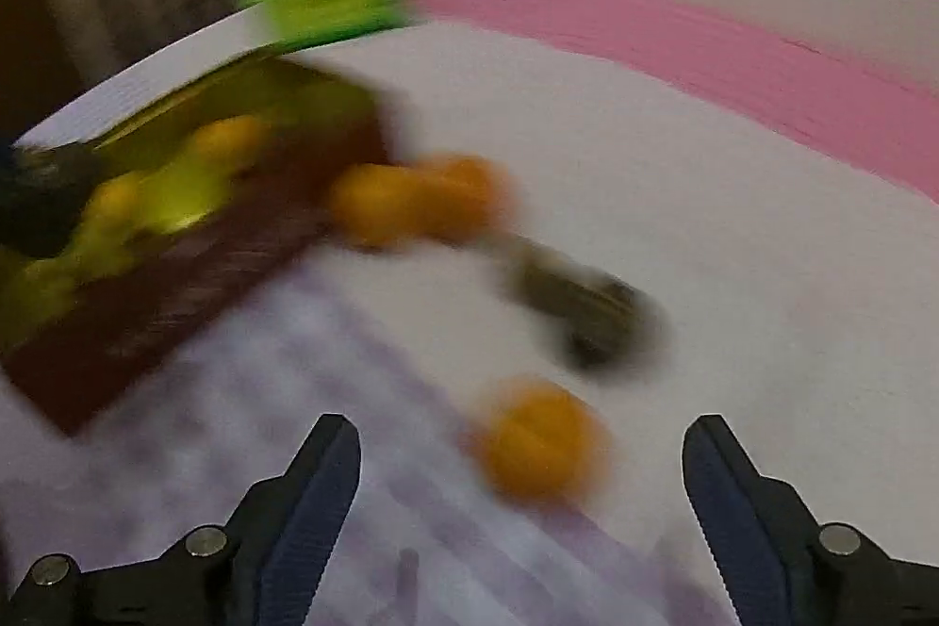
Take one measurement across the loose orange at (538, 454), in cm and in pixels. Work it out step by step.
Physical size ≈ 3.8 cm
Endpoints: (501, 498), (584, 402)
Apparent size = √((584 − 501)² + (498 − 402)²) = 127 px
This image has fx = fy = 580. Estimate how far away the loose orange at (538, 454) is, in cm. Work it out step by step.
Depth = focal length × physical size ÷ apparent size = 580 × 3.8 ÷ 127 = 17.4 cm
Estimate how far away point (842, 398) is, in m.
0.19
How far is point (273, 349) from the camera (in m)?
0.23
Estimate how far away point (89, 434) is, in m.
0.20
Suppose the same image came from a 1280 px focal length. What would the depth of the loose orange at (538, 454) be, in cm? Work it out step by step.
Depth = focal length × physical size ÷ apparent size = 1280 × 3.8 ÷ 127 = 38.3 cm
